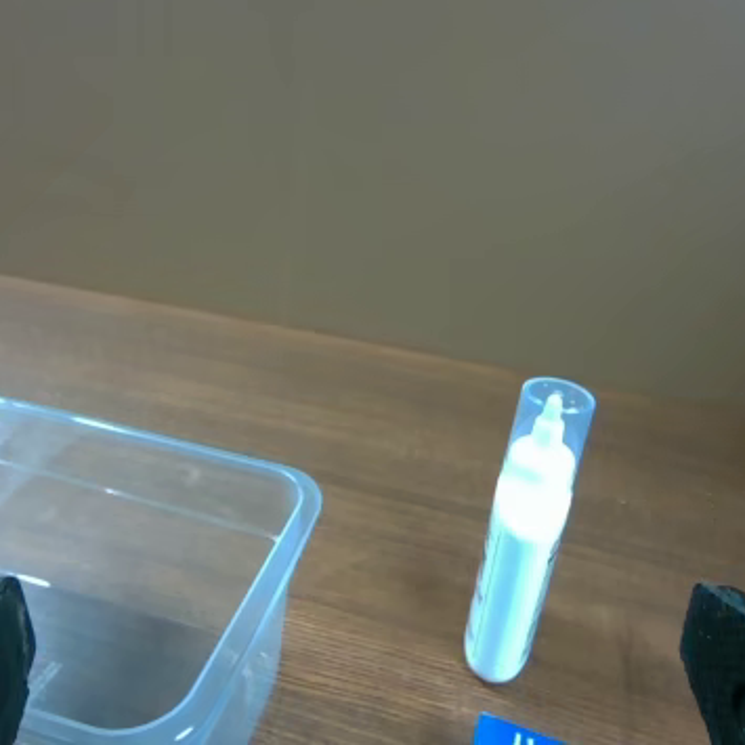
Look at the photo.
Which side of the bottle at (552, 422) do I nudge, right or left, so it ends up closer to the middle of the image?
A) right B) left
A
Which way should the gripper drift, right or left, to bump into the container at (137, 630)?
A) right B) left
B
